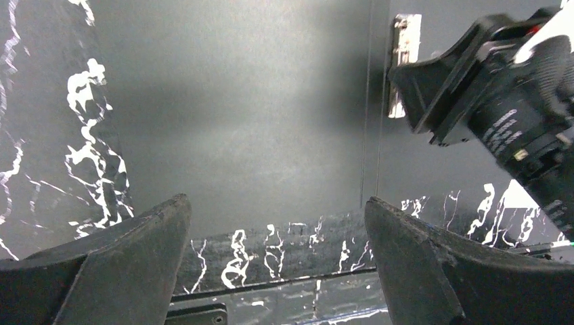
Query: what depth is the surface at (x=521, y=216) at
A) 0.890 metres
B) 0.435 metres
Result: B
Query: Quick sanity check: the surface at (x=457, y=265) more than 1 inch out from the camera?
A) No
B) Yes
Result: B
